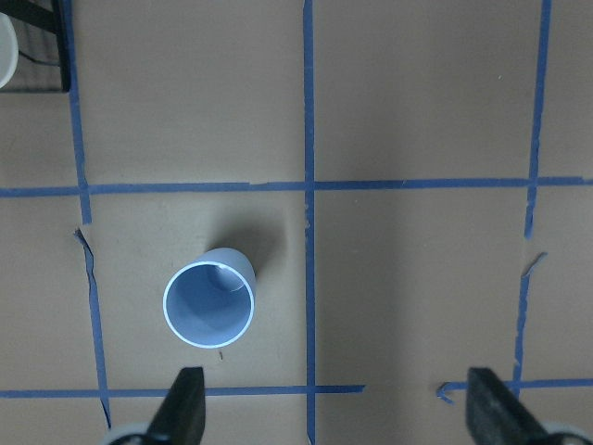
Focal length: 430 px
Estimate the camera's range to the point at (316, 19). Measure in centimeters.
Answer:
About 39.0 centimeters
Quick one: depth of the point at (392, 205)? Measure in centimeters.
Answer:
About 43.0 centimeters
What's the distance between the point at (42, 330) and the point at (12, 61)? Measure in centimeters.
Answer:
About 27.1 centimeters
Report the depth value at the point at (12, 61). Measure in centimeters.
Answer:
About 35.2 centimeters
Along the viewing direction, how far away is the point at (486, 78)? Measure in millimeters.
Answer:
About 404 millimeters
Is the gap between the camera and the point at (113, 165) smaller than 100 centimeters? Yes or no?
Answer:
Yes
